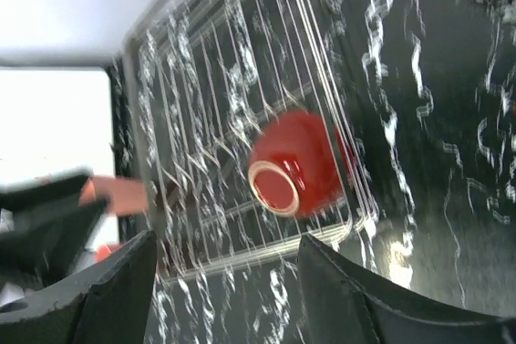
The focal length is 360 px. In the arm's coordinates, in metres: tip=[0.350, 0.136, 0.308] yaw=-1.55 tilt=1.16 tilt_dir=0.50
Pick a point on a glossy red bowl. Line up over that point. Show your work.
Glossy red bowl: pixel (294, 178)
Spot straight below the gripper: (441, 227)
Offset right in the image ≈ -0.092 m
Offset up in the image ≈ 0.048 m
Image right, in the arm's axes = (cos(yaw), sin(yaw)) = (cos(-1.55), sin(-1.55)) = (0.021, -1.000)
Image up, in the arm's axes = (-sin(yaw), cos(yaw)) = (1.000, 0.021)
Move = offset right * image right + offset up * image up = -0.092 * (0.021, -1.000) + 0.048 * (1.000, 0.021) = (0.046, 0.093) m
Goal = tip + move = (0.350, 0.136) + (0.046, 0.093) = (0.396, 0.229) m
Length of the move = sqrt(0.046^2 + 0.093^2) = 0.104 m
Already lined up (within 0.02 m)? 0.104 >= 0.02, so no
